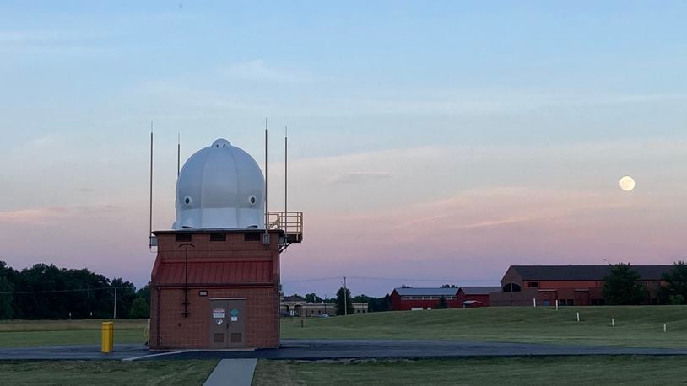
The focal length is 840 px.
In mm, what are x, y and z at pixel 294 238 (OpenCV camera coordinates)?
(-2527, 2351, 43562)

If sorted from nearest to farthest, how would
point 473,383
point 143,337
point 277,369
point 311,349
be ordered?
point 473,383 → point 277,369 → point 311,349 → point 143,337

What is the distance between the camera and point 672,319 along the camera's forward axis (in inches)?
2904

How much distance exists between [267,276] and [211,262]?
124 inches

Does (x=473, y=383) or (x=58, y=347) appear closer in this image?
(x=473, y=383)

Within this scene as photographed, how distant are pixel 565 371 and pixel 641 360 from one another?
4.77 metres

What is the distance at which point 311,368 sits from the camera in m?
28.2

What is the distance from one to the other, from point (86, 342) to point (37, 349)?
9.13 meters

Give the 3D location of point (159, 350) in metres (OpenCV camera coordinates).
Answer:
(-8.70, 7.42, 39.47)

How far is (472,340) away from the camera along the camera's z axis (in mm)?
46500

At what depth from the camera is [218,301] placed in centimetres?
4044

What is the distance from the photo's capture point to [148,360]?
105 feet

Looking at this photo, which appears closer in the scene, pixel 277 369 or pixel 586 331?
pixel 277 369

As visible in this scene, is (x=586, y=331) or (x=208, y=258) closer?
(x=208, y=258)

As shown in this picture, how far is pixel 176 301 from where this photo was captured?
133ft

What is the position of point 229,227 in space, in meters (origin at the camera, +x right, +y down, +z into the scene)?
(-5.77, 1.74, 42.53)

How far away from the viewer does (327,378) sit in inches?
974

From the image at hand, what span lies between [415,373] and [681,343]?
20918mm

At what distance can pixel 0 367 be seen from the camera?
29.9 m

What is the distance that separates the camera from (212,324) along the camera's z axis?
4031 cm

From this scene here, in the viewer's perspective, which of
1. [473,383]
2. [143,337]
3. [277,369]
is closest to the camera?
[473,383]

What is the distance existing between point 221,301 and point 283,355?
24.7 feet

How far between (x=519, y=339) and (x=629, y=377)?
25650 millimetres
